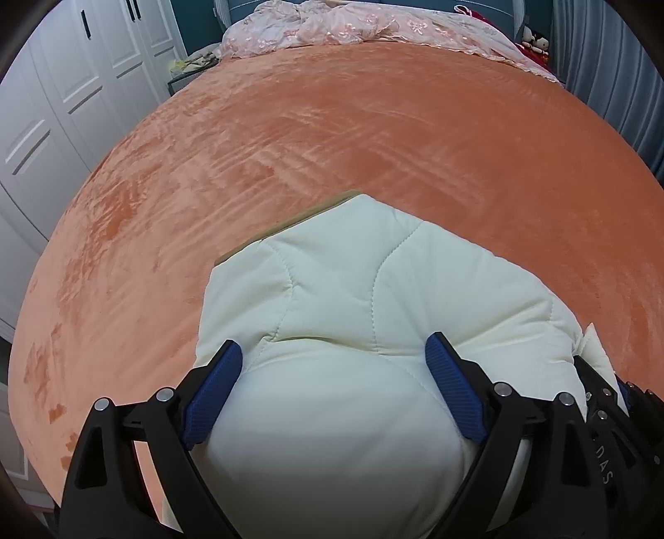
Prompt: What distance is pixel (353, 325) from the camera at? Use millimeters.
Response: approximately 111 millimeters

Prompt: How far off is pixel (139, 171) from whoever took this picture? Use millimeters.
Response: approximately 298 millimeters

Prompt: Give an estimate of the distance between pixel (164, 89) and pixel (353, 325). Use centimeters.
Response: approximately 187.0 centimeters

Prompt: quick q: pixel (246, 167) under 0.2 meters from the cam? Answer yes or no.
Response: no

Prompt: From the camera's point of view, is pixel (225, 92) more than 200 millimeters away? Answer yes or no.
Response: yes

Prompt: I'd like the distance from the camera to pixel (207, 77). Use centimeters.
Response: approximately 64.9 centimeters

